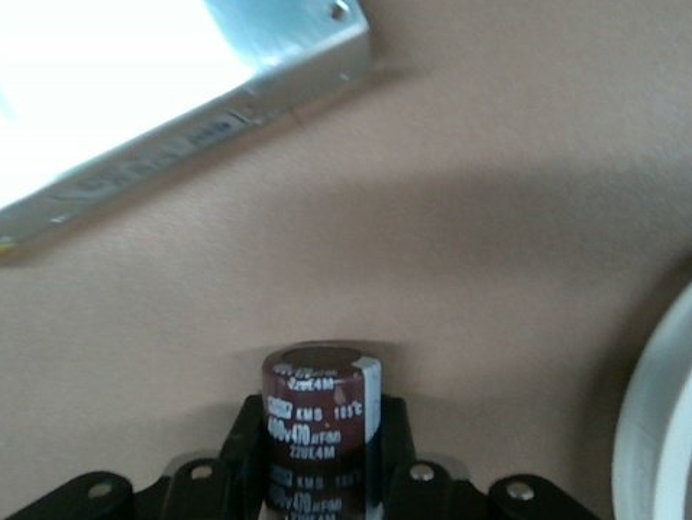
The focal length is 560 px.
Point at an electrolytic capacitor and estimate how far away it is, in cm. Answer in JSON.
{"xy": [320, 441], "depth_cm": 12.9}
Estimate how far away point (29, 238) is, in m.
0.159
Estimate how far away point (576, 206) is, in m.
0.155
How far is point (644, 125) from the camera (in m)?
0.153
